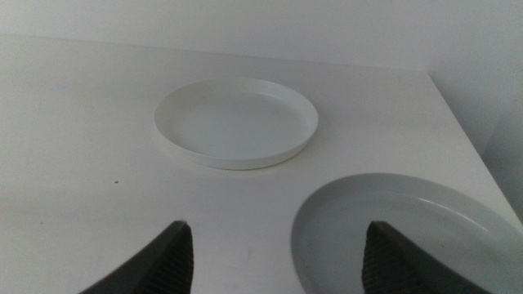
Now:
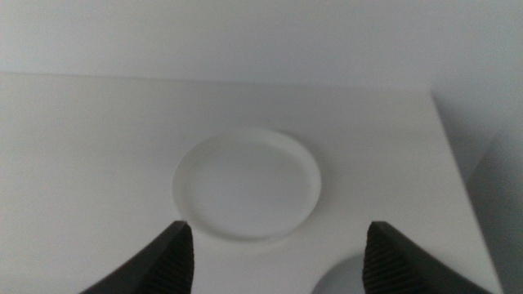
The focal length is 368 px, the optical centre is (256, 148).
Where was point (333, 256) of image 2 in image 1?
[328, 181]
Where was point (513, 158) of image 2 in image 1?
[514, 147]
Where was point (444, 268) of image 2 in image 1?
on the gripper
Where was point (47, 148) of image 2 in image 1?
[27, 84]
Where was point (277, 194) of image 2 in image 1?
[269, 132]
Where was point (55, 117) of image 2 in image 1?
[41, 65]
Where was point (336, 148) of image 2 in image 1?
[333, 104]
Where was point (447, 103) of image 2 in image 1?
[445, 90]
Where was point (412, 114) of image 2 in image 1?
[410, 87]
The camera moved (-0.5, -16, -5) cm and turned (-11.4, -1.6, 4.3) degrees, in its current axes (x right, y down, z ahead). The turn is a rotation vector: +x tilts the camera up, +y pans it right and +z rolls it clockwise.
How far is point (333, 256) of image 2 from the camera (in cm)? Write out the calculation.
Match in image 1: (328, 181)
Lens distortion: small
Without the rotation = (328, 181) rotated by (11.4, 1.6, -4.3) degrees = (339, 102)
Parallax in y = 102 - 256 = -154 px
Pixels from centre = 102 - 148 = -46 px
Depth = (focal length · move down - pixels from centre · move ahead) / parallax = (368 · (-16) - (-46) · (-5)) / (-154) = (-5888 - 230) / (-154) = -6118 / (-154) = 39.7 cm
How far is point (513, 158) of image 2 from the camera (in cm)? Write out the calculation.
Match in image 1: (514, 147)
Lens distortion: small
Without the rotation = (514, 147) rotated by (11.4, 1.6, -4.3) degrees = (533, 51)
Parallax in y = 51 - 158 = -107 px
Pixels from centre = 51 - 148 = -97 px
Depth = (focal length · move down - pixels from centre · move ahead) / parallax = (368 · (-16) - (-97) · (-5)) / (-107) = (-5888 - 485) / (-107) = -6373 / (-107) = 59.6 cm
